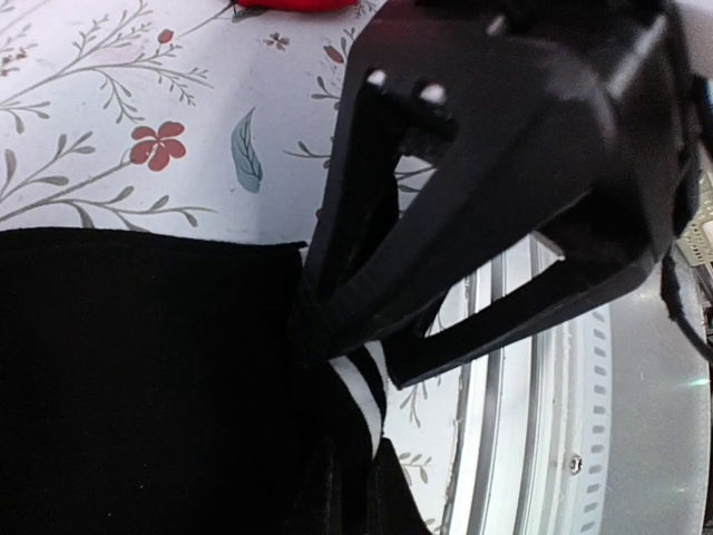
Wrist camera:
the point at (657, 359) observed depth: 23.8 cm
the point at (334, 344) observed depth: 8.2 cm
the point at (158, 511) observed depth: 7.1 cm
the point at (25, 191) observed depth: 7.5 cm
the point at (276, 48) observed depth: 13.1 cm
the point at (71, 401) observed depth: 6.9 cm
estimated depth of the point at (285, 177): 11.7 cm
